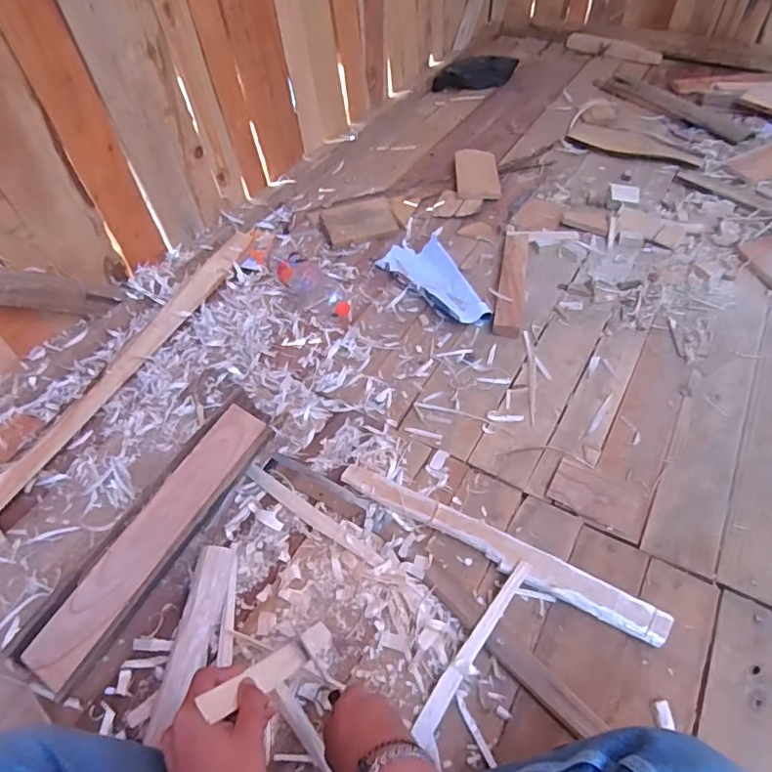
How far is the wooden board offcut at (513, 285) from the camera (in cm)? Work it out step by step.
Edges: (515, 232), (507, 336)
Physical size ~ 20.3 cm
Size in pixels = sqrt((515 - 507)**2 + (336 - 232)**2) = 104 px
Focal length ~ 550 px
Depth = focal length * physical size / size in pixels = 550 * 20.3 / 104 = 107.4 cm
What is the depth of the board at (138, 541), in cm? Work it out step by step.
Edges: (253, 414), (38, 679)
Physical size ~ 43.8 cm
Size in pixels = sqrt((253 - 38)**2 + (679 - 414)**2) = 341 px
Depth = focal length * physical size / size in pixels = 550 * 43.8 / 341 = 70.6 cm
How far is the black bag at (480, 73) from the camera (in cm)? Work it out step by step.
Edges: (435, 76), (514, 72)
Physical size ~ 24.3 cm
Size in pixels = sqrt((514 - 435)**2 + (76 - 72)**2) = 79 px
Depth = focal length * physical size / size in pixels = 550 * 24.3 / 79 = 169.2 cm
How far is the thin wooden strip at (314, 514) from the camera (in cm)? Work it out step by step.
Edges: (247, 470), (379, 565)
Physical size ~ 22.3 cm
Size in pixels = sqrt((379 - 247)**2 + (565 - 470)**2) = 163 px
Depth = focal length * physical size / size in pixels = 550 * 22.3 / 163 = 75.2 cm
